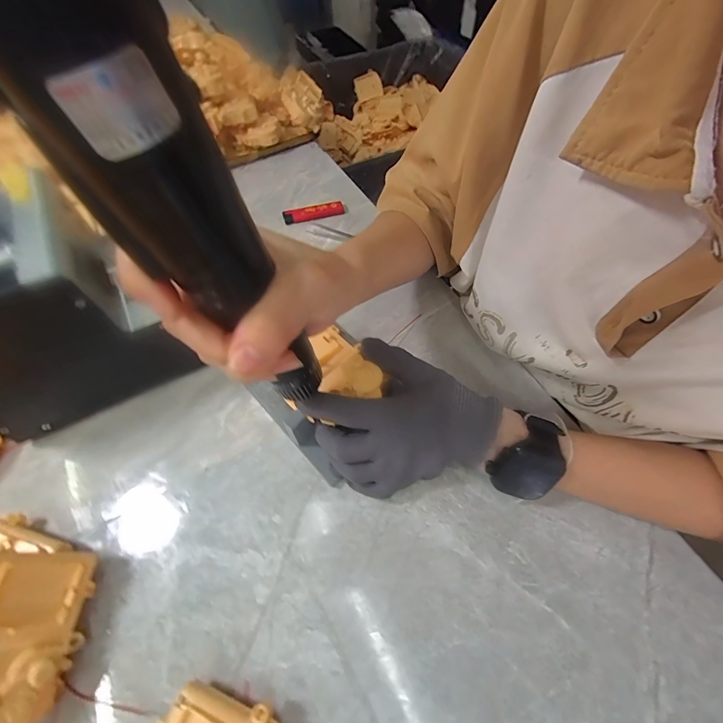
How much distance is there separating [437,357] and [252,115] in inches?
17.17

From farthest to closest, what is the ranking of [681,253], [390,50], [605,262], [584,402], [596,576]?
1. [390,50]
2. [584,402]
3. [596,576]
4. [605,262]
5. [681,253]

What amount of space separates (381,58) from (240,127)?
2.088ft

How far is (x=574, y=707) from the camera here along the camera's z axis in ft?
0.718

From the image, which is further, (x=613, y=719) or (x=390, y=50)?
(x=390, y=50)

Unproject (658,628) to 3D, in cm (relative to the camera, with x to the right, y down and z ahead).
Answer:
(20.6, 18.6, 23.9)

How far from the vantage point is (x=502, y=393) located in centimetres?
33.1

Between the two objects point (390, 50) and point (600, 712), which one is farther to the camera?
point (390, 50)

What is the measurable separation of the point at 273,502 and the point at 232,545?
0.041 m

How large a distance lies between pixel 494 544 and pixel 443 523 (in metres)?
0.040

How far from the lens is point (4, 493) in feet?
0.931

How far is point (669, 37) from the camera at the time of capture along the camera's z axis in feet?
0.507

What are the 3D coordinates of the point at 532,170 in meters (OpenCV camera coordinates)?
(0.110, -0.123, 0.221)

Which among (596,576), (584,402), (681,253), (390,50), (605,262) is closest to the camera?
(681,253)

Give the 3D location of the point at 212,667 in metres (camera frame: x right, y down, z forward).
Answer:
(-0.098, 0.203, 0.228)

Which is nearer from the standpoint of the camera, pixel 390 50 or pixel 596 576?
pixel 596 576

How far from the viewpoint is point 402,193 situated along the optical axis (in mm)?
307

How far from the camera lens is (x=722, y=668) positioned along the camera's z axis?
9.05 inches

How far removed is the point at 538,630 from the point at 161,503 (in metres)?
0.296

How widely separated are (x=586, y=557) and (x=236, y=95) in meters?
0.649

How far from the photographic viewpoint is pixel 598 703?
22.0cm

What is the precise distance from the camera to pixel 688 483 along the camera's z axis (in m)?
0.228

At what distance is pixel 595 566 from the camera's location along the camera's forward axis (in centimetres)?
25.6
